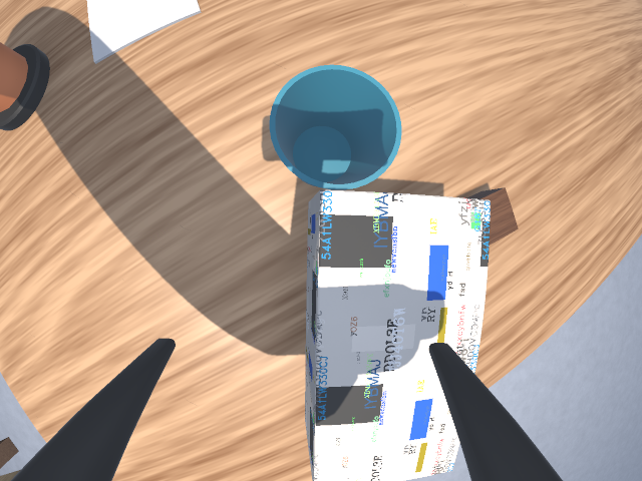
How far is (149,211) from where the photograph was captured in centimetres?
23.0

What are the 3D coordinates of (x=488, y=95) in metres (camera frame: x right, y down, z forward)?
(0.155, -0.134, 0.255)

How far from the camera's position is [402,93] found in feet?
0.810

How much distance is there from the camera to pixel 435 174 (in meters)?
0.253

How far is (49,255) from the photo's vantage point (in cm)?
22.1

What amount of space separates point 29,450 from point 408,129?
6.890ft

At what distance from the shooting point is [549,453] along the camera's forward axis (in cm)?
125.2

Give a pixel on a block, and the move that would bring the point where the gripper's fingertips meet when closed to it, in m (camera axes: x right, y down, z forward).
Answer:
(499, 213), offset (0.144, -0.060, 0.111)

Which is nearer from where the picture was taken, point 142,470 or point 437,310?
point 437,310

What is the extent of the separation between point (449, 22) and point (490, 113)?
0.099 metres

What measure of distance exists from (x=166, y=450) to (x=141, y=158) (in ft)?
0.863

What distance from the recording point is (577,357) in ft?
4.015

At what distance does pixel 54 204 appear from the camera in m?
0.219

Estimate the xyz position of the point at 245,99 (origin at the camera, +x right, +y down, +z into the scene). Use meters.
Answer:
(-0.059, -0.110, 0.234)

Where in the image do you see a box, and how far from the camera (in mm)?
(387,327), 162 mm

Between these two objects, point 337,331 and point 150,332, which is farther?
point 150,332

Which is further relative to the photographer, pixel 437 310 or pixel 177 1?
pixel 177 1

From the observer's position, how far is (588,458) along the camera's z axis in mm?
1317

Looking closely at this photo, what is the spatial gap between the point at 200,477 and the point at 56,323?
199 mm

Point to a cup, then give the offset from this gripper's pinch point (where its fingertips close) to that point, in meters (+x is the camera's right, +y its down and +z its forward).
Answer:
(335,127), offset (0.019, -0.125, 0.123)
